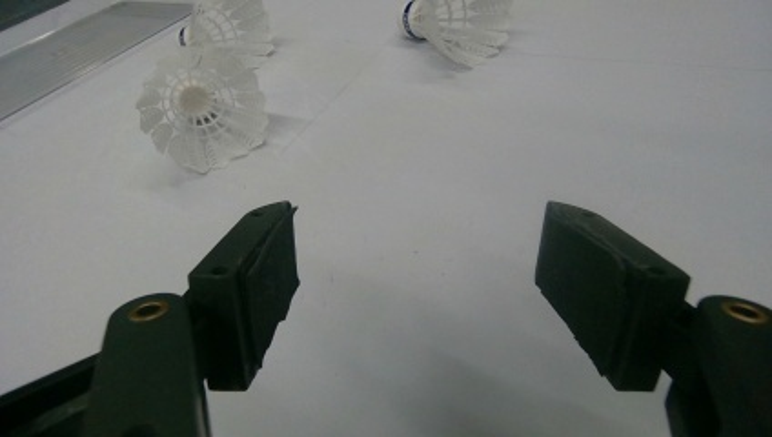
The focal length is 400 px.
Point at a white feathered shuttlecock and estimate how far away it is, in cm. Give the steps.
Location: (461, 24)
Edges: (405, 33), (507, 33)
Size in the image = 507 - 405 = 102 px
Actual size ~ 7.2 cm
Depth = focal length * actual size / size in the image = 400 * 7.2 / 102 = 28.2 cm
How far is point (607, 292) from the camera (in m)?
0.073
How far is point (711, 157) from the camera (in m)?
0.178
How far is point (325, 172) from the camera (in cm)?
20.6
